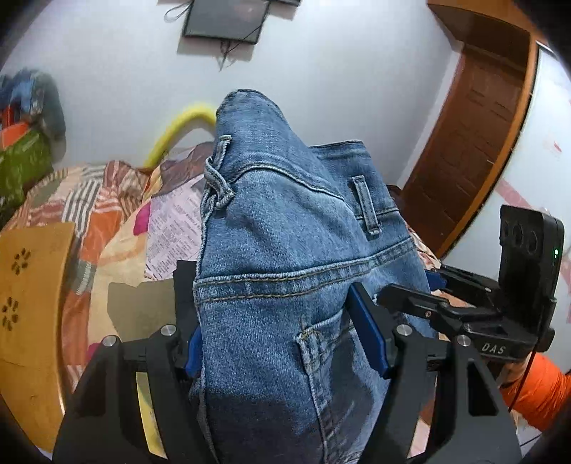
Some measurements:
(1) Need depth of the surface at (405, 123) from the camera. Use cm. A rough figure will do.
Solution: Roughly 166 centimetres.
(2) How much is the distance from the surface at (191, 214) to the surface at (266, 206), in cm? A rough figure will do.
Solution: It comes to 34 centimetres.
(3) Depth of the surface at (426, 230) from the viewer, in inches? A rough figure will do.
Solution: About 75 inches.
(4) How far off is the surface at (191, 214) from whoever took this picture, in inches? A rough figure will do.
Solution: I'd say 16 inches.
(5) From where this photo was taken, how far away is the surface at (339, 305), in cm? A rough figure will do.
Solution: That's 11 centimetres.
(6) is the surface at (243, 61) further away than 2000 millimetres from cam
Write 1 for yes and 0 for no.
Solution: 0
